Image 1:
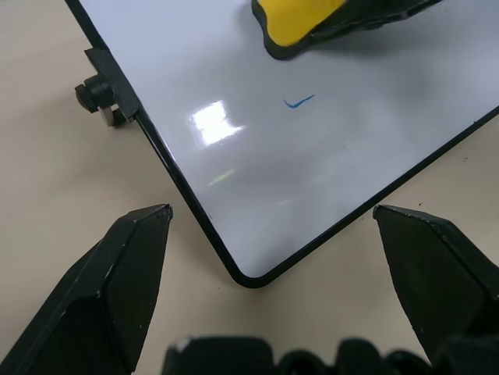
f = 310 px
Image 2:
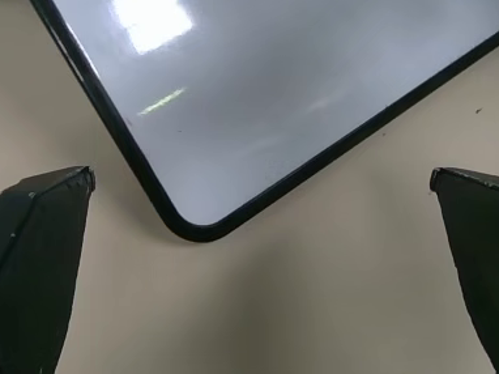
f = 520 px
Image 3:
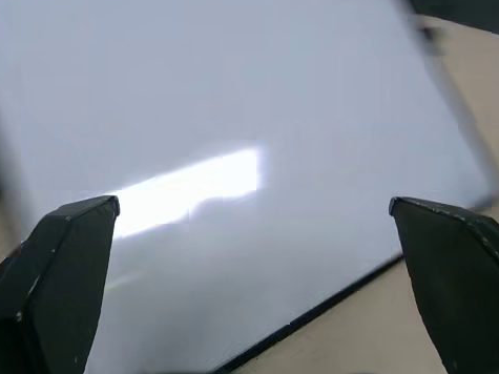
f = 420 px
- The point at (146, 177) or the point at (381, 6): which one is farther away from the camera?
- The point at (381, 6) is the more distant one.
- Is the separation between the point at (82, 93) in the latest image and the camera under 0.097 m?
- no
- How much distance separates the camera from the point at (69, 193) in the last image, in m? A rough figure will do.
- Roughly 0.16 m from the viewpoint.
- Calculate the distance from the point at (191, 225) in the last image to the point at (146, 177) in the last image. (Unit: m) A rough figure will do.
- ~0.03 m
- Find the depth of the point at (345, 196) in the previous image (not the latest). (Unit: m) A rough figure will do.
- The camera is 0.16 m from the point at (345, 196) in the previous image (not the latest).
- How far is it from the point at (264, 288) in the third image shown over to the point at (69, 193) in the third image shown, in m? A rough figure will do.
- 0.09 m
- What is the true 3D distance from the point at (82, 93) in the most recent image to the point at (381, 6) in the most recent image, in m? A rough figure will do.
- Roughly 0.23 m in a straight line.
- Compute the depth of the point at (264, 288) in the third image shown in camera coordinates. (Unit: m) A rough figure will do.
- Somewhere near 0.19 m.
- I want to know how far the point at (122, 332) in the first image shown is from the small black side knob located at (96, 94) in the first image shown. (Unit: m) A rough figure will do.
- They're about 0.10 m apart.
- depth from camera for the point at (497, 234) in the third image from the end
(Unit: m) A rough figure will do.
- 0.16 m or so.
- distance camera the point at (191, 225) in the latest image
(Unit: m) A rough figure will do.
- It's 0.18 m away.
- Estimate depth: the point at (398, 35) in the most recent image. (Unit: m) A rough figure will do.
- Its depth is about 0.30 m.
